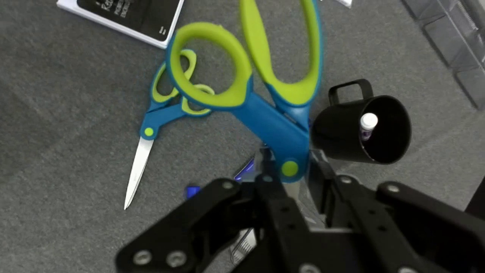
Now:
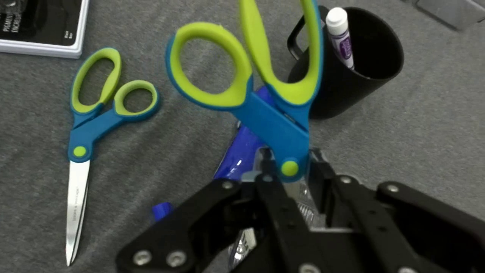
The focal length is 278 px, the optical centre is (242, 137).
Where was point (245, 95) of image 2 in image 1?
moved
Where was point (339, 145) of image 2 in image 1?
hidden
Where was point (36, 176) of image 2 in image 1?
[114, 139]
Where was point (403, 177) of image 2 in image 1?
hidden
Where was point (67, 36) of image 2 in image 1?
[161, 32]
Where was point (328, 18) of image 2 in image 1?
[364, 120]
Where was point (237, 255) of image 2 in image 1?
hidden
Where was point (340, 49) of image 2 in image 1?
[364, 133]
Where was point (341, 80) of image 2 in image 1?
[354, 150]
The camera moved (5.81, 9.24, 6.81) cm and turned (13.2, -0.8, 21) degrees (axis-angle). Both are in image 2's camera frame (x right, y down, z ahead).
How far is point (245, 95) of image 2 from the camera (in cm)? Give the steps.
Same point in image 1: it moved, so can't triangulate
Depth ≈ 14.6 cm
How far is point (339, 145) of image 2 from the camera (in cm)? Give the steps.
Same point in image 1: hidden, so can't triangulate
Depth ≈ 33.8 cm
